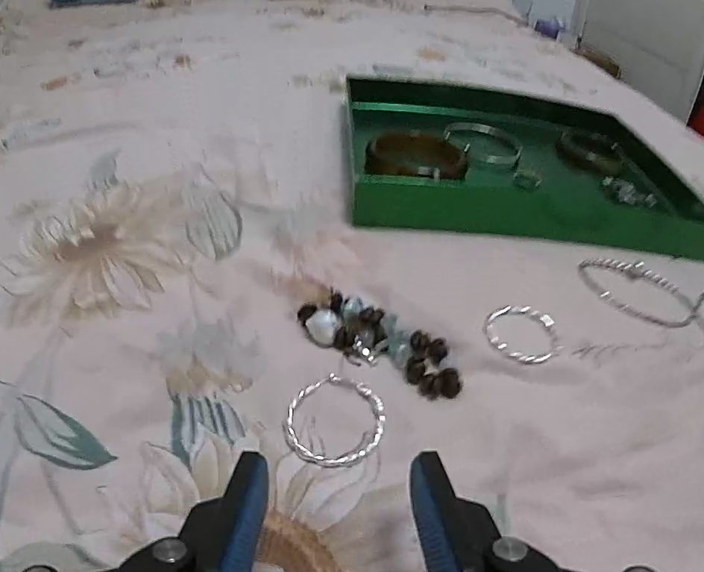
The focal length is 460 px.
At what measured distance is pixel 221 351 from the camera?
19.6cm

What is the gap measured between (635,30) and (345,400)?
187.4cm

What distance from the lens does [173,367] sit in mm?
186

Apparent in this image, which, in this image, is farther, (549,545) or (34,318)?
(34,318)

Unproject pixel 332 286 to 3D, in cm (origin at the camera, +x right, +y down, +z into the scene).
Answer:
(-1.0, 0.0, 23.2)

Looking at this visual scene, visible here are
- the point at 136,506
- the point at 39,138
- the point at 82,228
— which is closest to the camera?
the point at 136,506

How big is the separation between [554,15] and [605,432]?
2.084m

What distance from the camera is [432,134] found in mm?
393

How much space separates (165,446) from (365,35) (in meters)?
0.744

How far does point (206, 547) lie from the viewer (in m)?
0.074

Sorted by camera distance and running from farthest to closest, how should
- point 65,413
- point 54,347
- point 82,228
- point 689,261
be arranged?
point 689,261 > point 82,228 > point 54,347 > point 65,413

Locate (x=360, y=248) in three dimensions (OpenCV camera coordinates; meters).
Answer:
(0.005, -0.021, 0.258)

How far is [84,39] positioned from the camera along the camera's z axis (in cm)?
82.7

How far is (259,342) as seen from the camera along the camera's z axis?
0.201m

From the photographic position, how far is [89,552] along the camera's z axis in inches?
4.78

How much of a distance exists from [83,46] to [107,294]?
0.871 m

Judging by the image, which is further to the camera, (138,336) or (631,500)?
(138,336)

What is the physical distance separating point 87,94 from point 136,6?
847 mm

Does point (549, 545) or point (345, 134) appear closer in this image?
point (549, 545)

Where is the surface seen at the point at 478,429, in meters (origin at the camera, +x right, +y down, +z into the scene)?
(0.052, 0.058, 0.177)

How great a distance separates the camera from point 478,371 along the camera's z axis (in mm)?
200

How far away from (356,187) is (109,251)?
5.84 inches

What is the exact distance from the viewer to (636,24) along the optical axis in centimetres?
128.3
